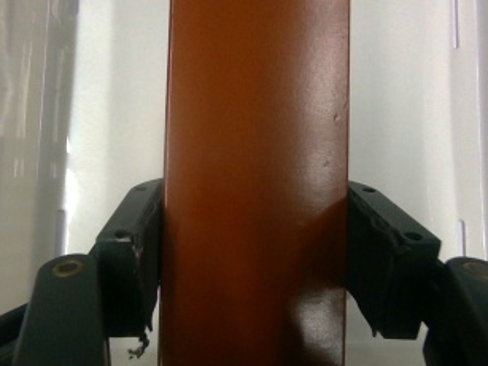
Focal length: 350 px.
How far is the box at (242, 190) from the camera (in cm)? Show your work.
Physical size ≈ 4.1 cm
Endpoints: (166, 189), (347, 192)
Size in pixels = √((347 − 166)² + (192 − 189)²) = 181 px
Distance from the camera = focal length × physical size / size in pixels = 350 × 4.1 / 181 = 7.9 cm
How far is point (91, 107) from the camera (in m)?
0.141
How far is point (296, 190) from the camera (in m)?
0.078
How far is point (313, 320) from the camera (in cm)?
7.7
